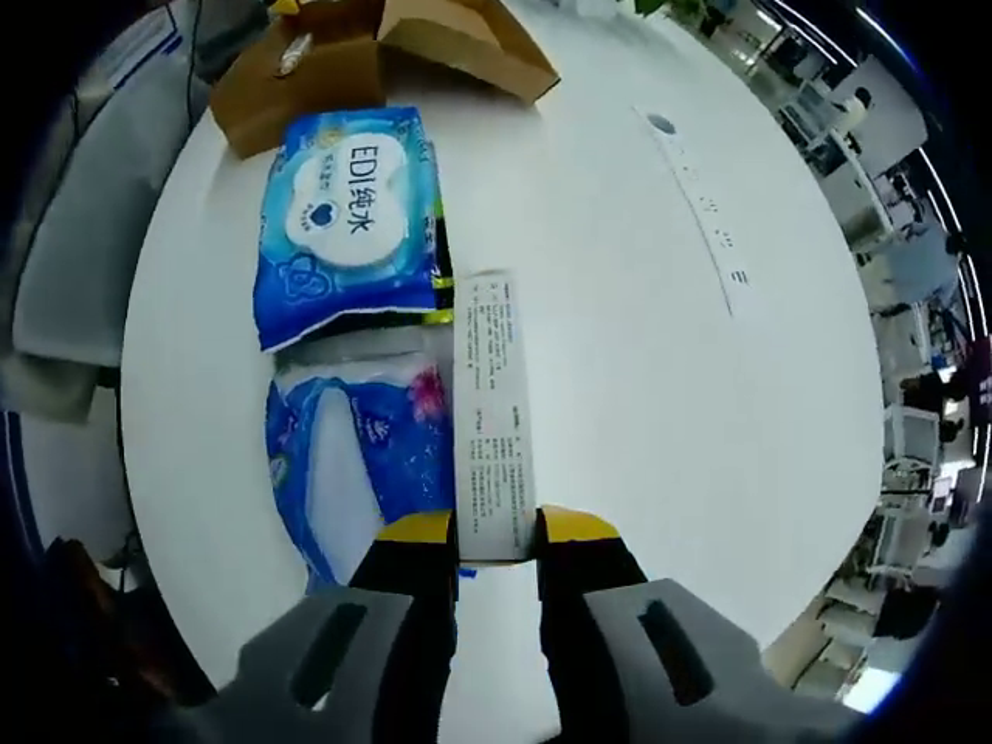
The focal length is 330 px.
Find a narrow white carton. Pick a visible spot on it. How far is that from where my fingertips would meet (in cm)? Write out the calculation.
Where the fingertips would meet: pixel (524, 500), depth: about 12.8 cm
Narrow white carton: pixel (493, 464), depth: about 11.0 cm
Forward = object depth - fingertip depth = 11.0 - 12.8 = -1.8 cm
Right of the fingertips: about -1.3 cm
Down from the fingertips: about -2.1 cm
Total distance = sqrt(forward^2 + right^2 + down^2) = sqrt((-1.8)^2 + (-1.3)^2 + (-2.1)^2) = 3.1 cm
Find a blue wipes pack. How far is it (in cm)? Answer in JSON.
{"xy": [349, 223], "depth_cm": 15.6}
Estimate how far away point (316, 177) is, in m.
0.157
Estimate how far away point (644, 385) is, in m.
0.210
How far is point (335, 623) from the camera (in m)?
0.045
